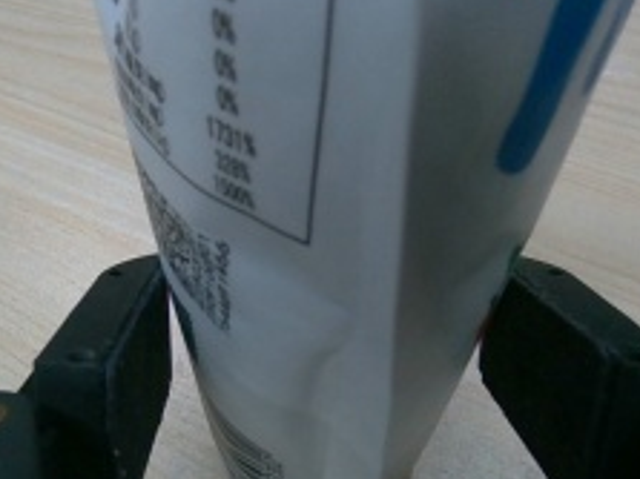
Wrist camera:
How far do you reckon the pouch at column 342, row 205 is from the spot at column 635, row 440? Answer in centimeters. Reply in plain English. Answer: About 5.1 centimeters apart.
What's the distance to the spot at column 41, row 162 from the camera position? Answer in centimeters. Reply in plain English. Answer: Close to 18.8 centimeters.
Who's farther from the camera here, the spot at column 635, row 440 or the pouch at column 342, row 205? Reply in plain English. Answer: That would be the spot at column 635, row 440.
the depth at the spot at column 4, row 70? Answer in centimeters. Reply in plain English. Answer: Maybe 21.9 centimeters.
